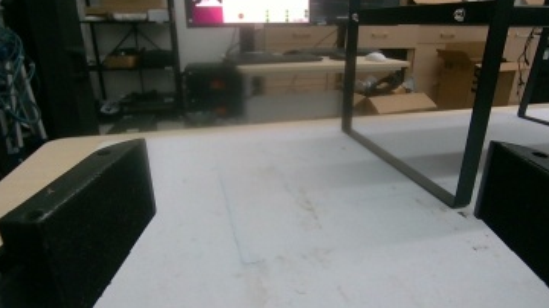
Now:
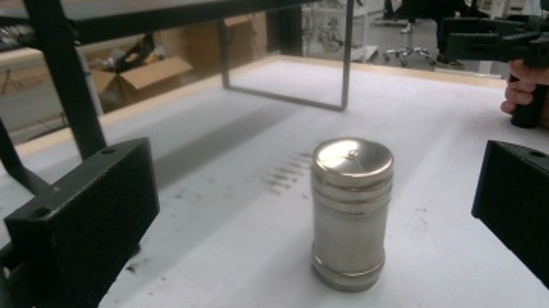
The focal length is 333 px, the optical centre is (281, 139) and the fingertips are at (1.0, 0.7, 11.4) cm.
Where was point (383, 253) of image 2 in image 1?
out of view
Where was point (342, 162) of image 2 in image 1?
out of view
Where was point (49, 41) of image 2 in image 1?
[498, 18]
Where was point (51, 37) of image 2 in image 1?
[499, 16]
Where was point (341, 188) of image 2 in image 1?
out of view
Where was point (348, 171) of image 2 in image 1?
out of view
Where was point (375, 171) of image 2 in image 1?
out of view
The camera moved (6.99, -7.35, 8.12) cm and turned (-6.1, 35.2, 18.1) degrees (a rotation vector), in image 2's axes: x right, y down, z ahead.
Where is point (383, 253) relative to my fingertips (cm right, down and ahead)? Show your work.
Same point in image 1: out of view, so can't triangulate
Depth ≈ 18.5 cm
Right of the camera = (x − centre x) × depth / focal length = (383 − 281) × 18.5 / 333 = 5.7 cm
Down from the camera = (y − centre y) × depth / focal length = (253 − 139) × 18.5 / 333 = 6.3 cm
From the fingertips = (right, down, depth) − fingertips = (5.7, 6.3, 18.5) − (1.0, 0.7, 11.4) = (4.7, 5.6, 7.1) cm
Between the fingers? no
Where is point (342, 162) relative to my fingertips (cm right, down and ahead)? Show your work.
Same point in image 1: out of view, so can't triangulate
Depth ≈ 16.1 cm
Right of the camera = (x − centre x) × depth / focal length = (342 − 281) × 16.1 / 333 = 2.9 cm
Down from the camera = (y − centre y) × depth / focal length = (162 − 139) × 16.1 / 333 = 1.1 cm
From the fingertips = (right, down, depth) − fingertips = (2.9, 1.1, 16.1) − (1.0, 0.7, 11.4) = (1.9, 0.4, 4.7) cm
Between the fingers? no
